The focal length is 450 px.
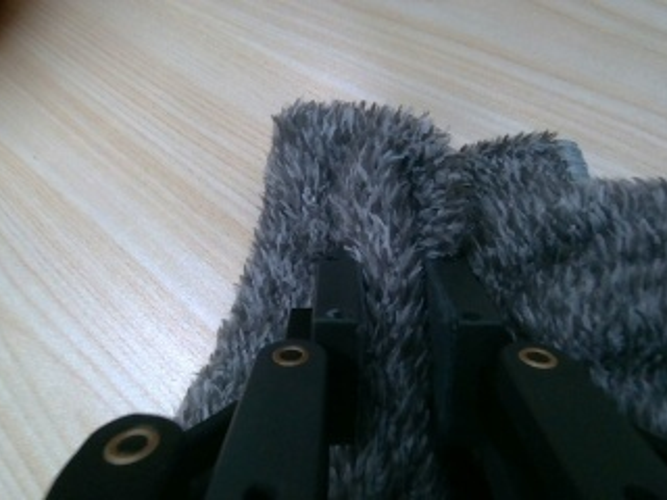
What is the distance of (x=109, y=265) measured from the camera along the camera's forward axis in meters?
0.136

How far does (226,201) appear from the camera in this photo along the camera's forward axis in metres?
0.138

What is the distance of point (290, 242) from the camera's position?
0.095 m

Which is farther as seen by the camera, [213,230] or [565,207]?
[213,230]

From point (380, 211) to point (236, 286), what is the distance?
0.055 metres

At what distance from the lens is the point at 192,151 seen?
147 millimetres

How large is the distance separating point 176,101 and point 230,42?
30 mm

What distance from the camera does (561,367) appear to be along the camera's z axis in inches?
2.54

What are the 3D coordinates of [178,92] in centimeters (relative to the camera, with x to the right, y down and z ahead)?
(-5.4, -5.5, 15.9)

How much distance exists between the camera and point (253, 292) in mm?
96

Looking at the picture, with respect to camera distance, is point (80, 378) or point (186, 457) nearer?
point (186, 457)

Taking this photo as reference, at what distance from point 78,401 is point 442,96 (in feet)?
0.444

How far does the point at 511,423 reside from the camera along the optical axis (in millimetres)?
62

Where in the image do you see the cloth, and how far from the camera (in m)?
(570, 238), 0.090 m

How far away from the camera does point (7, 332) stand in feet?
0.440

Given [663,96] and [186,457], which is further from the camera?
[663,96]

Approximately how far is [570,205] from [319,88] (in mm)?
89

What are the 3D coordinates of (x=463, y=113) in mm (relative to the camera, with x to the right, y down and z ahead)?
(39, -41, 134)
